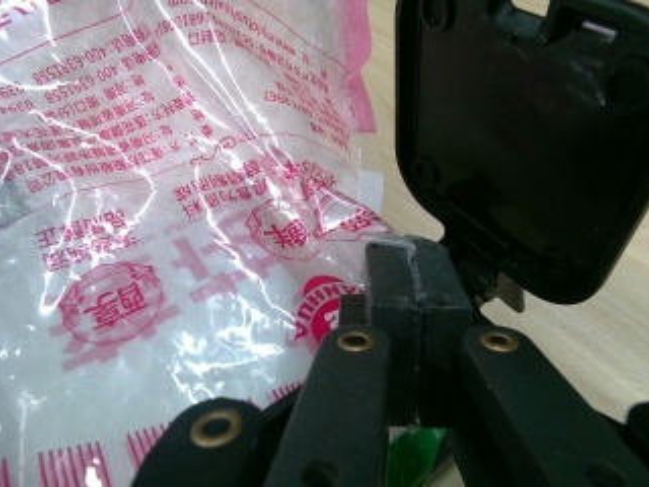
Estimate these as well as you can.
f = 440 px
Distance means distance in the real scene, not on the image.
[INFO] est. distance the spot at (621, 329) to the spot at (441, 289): 154 mm
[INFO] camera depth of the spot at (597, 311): 194 mm
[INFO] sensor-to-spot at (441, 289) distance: 84 mm
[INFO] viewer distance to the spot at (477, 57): 99 mm
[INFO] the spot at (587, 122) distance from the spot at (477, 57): 30 mm
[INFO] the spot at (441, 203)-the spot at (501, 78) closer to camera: the spot at (501, 78)
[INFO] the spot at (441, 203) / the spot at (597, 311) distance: 114 mm
